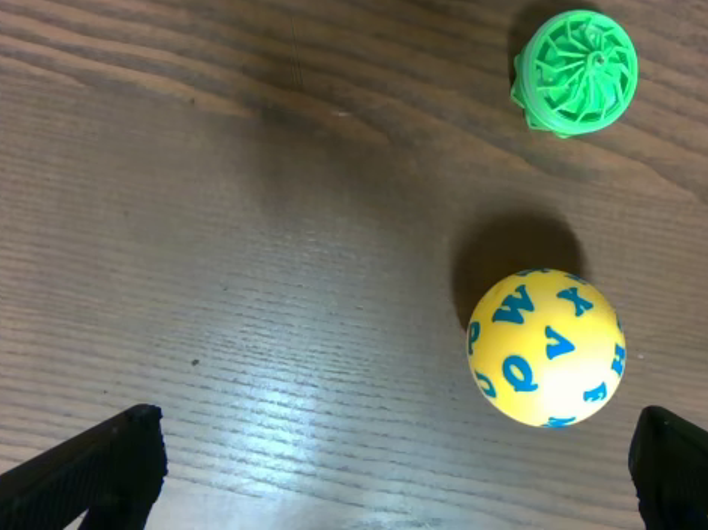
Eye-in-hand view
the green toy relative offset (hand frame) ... 3 inches to the right; 2 inches up; 6 inches forward.
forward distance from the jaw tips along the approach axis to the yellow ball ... 3 inches.
